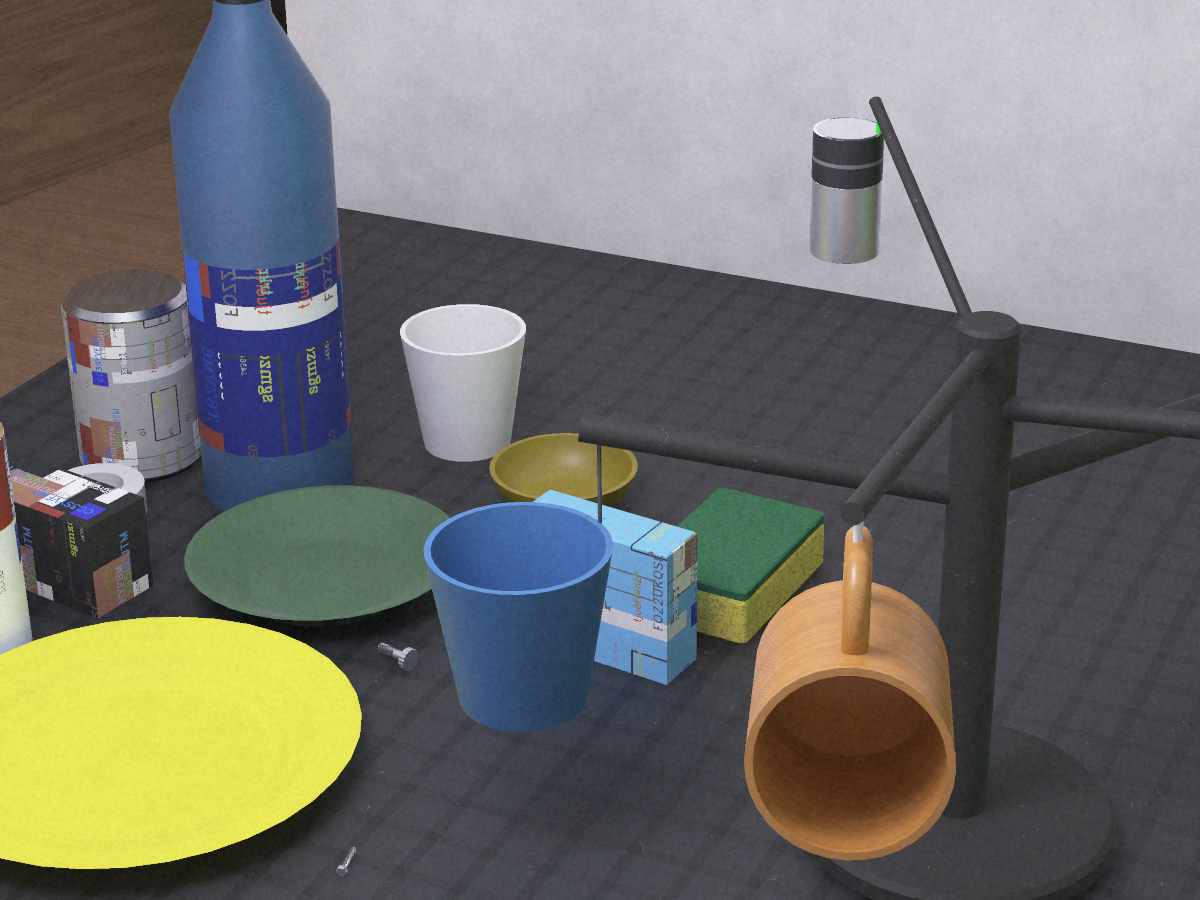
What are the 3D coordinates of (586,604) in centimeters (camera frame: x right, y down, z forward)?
(-0.6, 6.6, 102.4)

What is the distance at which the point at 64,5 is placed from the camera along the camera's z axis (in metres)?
4.18

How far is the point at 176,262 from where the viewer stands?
3945 mm

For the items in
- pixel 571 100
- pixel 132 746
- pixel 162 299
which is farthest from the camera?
pixel 571 100

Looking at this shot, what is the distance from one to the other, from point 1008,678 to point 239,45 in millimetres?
523

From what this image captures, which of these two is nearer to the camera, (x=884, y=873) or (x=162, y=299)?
(x=884, y=873)

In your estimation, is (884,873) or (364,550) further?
(364,550)

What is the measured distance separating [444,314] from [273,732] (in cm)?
37.1

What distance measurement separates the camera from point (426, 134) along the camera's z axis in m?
1.77

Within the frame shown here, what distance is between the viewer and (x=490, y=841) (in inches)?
43.64

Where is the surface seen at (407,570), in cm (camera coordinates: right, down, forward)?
(-10.6, 6.6, 132.4)

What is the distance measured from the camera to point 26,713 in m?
1.20

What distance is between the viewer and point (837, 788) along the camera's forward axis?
90.9 centimetres

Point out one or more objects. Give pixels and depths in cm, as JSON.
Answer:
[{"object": "box", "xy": [79, 537], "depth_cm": 127.2}, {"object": "cup", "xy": [464, 383], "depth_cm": 141.9}]

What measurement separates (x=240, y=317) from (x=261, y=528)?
0.391 feet

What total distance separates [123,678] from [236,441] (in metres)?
0.19

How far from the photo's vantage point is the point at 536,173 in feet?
5.72

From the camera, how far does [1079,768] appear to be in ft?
3.71
